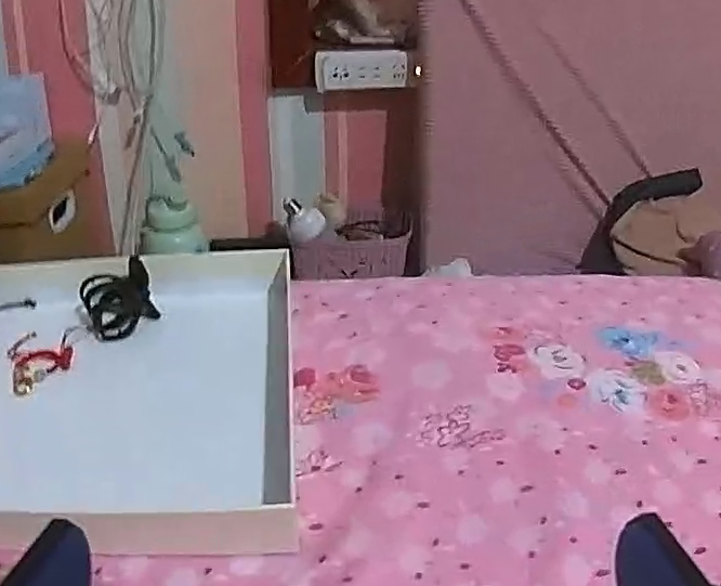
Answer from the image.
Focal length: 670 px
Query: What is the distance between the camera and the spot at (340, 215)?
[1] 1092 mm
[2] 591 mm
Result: [1]
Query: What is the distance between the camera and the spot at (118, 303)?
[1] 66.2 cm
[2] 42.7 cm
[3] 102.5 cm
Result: [2]
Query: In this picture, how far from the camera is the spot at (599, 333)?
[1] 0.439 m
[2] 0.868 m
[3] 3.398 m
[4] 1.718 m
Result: [1]
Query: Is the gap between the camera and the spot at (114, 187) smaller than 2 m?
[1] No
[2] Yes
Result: [2]
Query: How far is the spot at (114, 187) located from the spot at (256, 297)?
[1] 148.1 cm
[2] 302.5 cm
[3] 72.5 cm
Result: [3]
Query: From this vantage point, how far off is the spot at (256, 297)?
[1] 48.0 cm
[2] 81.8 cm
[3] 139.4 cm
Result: [1]
